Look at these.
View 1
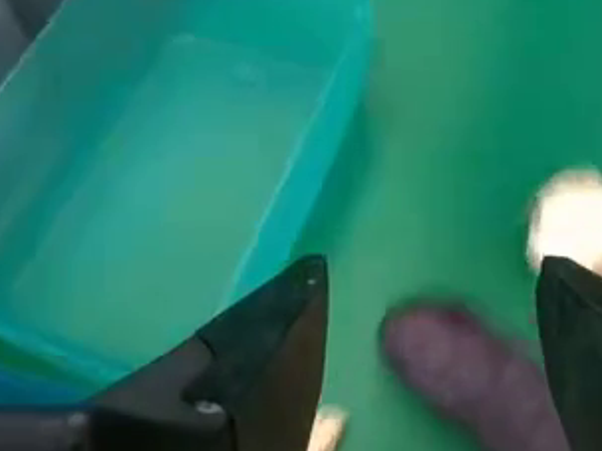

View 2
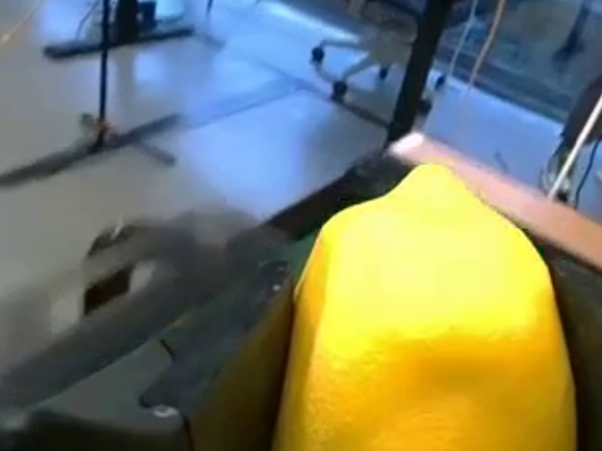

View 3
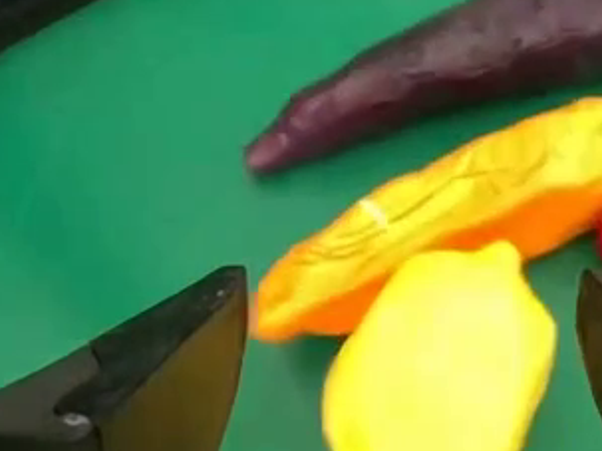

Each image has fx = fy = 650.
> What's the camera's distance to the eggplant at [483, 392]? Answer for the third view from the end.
~22.1 cm
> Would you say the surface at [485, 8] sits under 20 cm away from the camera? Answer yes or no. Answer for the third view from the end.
no
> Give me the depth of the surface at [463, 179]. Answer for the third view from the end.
~29.3 cm
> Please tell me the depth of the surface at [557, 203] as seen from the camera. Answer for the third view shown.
~17.2 cm
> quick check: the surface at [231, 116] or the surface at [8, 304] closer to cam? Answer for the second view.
the surface at [8, 304]
